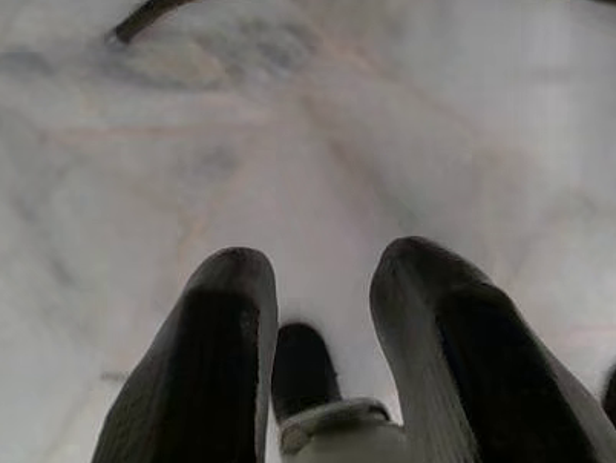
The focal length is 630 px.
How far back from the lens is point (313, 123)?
About 27 inches.
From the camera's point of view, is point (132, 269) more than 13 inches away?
yep
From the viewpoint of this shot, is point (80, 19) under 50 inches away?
yep
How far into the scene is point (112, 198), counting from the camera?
I'd say 27 inches.
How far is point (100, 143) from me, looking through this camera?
The depth is 27 inches.
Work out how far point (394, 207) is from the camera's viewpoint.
It's 27 inches away.
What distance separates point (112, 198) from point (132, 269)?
Best guess: 3 inches.
